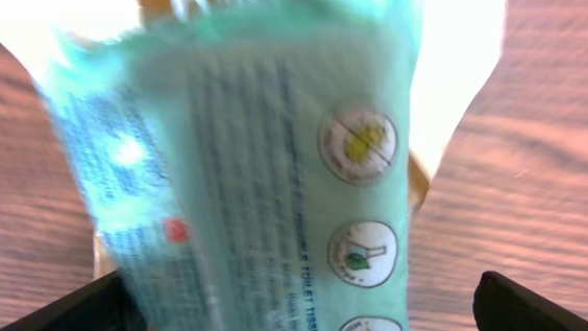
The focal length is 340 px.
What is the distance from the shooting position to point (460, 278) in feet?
0.44

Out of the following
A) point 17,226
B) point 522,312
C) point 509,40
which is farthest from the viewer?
point 17,226

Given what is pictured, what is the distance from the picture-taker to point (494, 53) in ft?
0.39

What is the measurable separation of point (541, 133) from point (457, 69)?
0.04m

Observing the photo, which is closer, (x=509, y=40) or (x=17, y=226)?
(x=509, y=40)

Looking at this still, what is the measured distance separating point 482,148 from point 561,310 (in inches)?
2.73

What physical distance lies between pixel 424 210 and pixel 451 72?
0.172ft

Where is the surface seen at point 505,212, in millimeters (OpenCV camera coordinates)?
(83, 18, 128)

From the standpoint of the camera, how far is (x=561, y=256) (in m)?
0.13

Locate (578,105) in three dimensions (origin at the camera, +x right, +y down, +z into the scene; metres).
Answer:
(0.106, -0.022, 0.120)

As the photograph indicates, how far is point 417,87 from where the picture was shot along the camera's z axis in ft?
0.40

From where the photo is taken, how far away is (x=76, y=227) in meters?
0.14

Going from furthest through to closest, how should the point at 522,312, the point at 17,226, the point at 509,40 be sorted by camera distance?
1. the point at 17,226
2. the point at 509,40
3. the point at 522,312

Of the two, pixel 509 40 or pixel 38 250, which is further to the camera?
pixel 38 250

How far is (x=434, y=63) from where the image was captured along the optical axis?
0.393ft

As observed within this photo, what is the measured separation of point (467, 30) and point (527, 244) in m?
0.09

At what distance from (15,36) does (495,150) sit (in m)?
0.18

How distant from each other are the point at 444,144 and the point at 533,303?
0.216ft

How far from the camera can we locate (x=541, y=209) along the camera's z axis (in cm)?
12.7

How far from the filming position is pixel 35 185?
0.445 ft

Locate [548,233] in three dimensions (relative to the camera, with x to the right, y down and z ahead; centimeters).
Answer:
(10.1, 2.7, 12.9)

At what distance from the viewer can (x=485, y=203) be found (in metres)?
0.13
